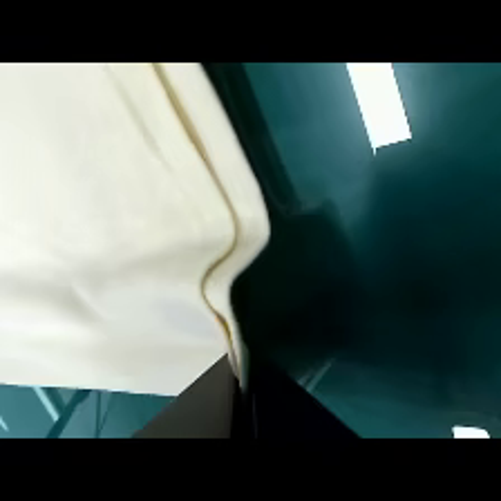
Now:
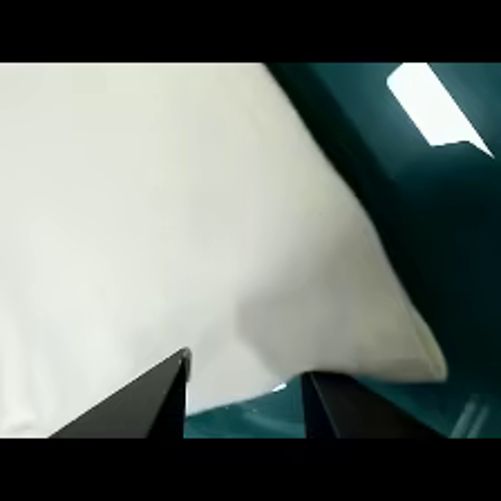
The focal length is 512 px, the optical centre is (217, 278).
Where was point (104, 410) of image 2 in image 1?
on the gripper
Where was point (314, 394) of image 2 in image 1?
on the gripper
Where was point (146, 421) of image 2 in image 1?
on the gripper
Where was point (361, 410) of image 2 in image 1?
on the gripper
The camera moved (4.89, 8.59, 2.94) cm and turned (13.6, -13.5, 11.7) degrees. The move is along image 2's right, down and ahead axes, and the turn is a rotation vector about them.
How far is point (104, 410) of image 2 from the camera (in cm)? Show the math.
In image 1: it moves with the camera, so can't triangulate
Depth ≈ 11.6 cm
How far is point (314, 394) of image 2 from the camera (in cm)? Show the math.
In image 1: it moves with the camera, so can't triangulate
Depth ≈ 14.1 cm
